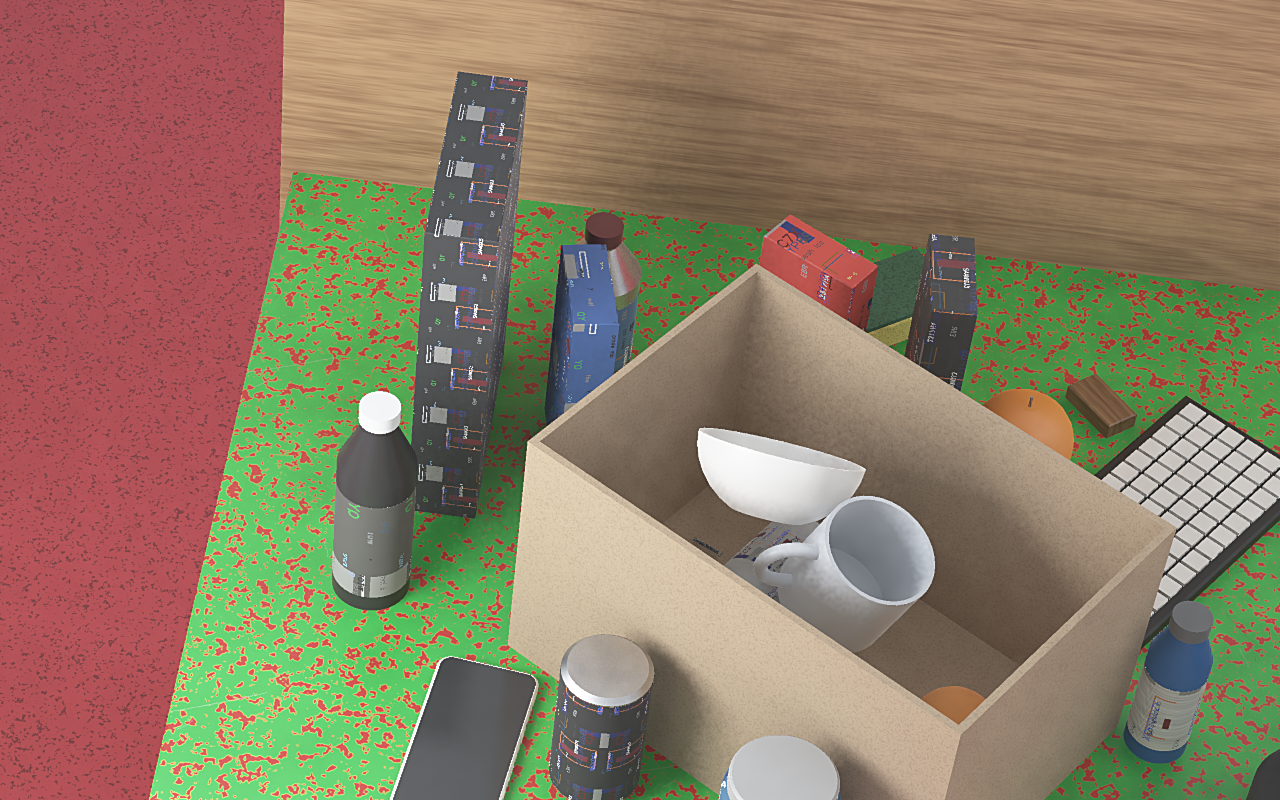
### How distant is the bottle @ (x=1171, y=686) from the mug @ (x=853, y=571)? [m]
0.24 m

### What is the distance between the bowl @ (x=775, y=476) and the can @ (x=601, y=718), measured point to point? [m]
0.21 m

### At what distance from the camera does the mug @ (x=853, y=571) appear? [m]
2.50 m

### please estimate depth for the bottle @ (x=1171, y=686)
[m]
2.49 m

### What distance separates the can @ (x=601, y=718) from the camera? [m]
2.40 m

